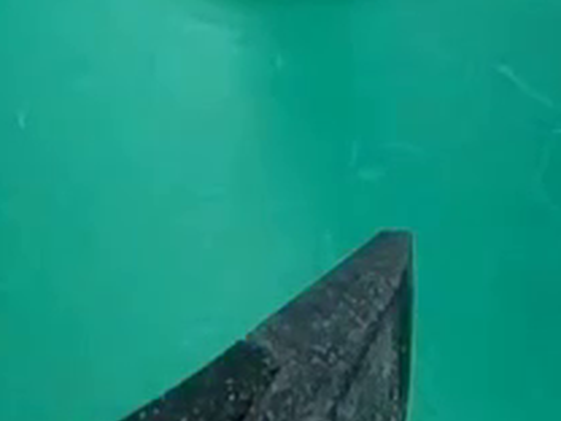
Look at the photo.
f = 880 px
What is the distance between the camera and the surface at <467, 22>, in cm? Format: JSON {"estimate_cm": 43.1}
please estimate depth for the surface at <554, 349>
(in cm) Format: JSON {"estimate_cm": 32.1}
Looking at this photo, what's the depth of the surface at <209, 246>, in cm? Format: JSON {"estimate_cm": 35.4}
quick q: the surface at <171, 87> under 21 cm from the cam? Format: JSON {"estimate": false}
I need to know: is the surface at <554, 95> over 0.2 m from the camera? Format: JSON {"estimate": true}
